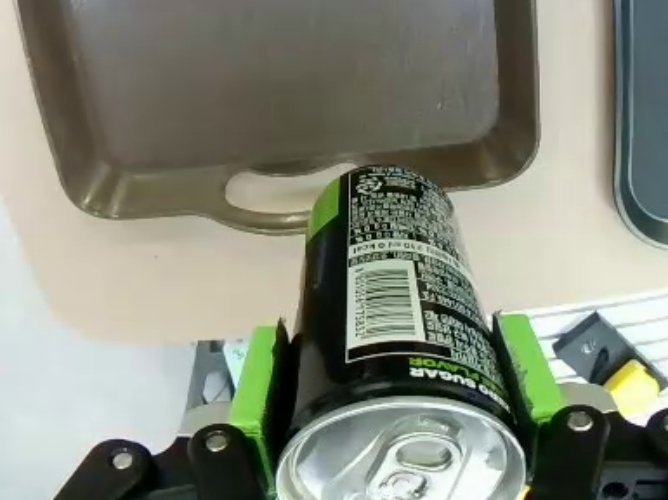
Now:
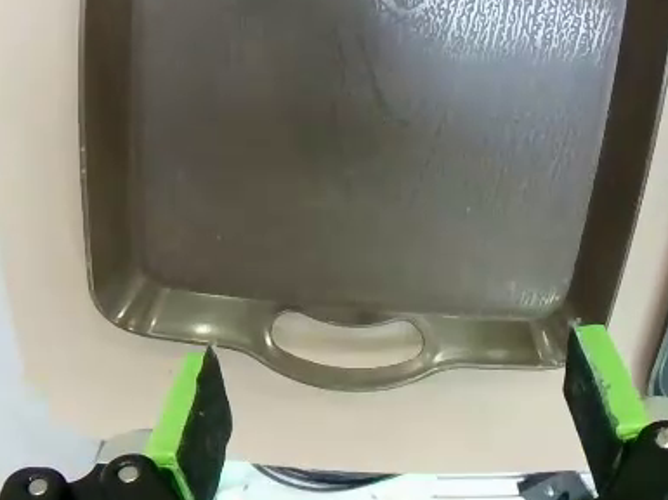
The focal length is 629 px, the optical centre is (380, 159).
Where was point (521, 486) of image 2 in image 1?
[556, 346]
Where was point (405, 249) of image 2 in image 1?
[327, 90]
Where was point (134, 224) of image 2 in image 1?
[92, 122]
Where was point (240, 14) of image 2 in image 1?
out of view
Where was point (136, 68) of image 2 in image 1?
out of view
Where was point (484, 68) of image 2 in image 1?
out of view
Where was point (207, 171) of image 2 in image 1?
[139, 57]
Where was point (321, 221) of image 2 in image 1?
[245, 79]
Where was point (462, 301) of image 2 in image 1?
[396, 132]
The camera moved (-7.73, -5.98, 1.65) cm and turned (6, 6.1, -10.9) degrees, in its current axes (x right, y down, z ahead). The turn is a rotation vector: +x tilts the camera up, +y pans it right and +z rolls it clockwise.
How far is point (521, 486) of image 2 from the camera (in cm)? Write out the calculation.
Match in image 1: (556, 346)
Lens distortion: too large to triangulate
Depth by eye ≈ 58.4 cm
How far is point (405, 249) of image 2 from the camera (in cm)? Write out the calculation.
Match in image 1: (327, 90)
Lens distortion: small
With the camera's turn undone = (327, 90) rotated by (-6, -6.1, 10.9) degrees = (268, 140)
Disparity in x = 268 − 405 = -137 px
Pixels from centre = 268 − 380 = -112 px
Depth = (focal length × move right − pixels from centre × move ahead) ÷ disparity = (629 × (-7.73) − (-112) × 1.65) ÷ (-137) = (-4862.17 − (-184.8)) ÷ (-137) = -4677.37 ÷ (-137) = 34.1 cm
